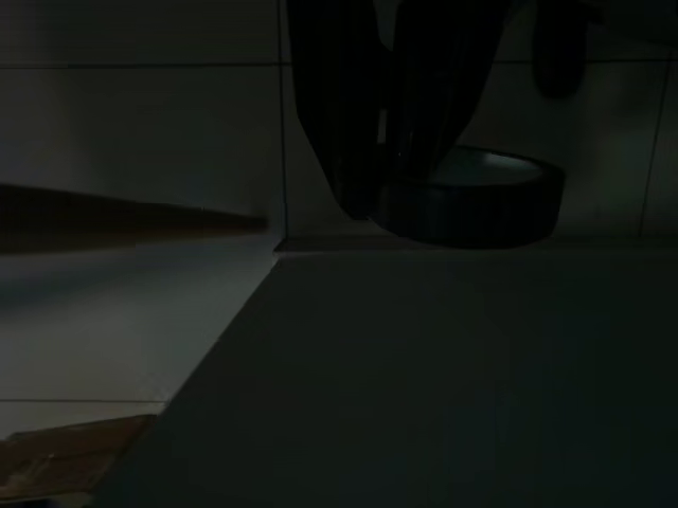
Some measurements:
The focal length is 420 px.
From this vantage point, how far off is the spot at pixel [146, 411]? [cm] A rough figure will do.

82 centimetres

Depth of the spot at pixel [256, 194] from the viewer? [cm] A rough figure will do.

70 centimetres

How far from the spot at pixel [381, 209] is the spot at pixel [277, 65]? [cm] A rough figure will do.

65 centimetres

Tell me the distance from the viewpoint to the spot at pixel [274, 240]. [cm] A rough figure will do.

71 centimetres

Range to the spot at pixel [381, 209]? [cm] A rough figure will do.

9 centimetres

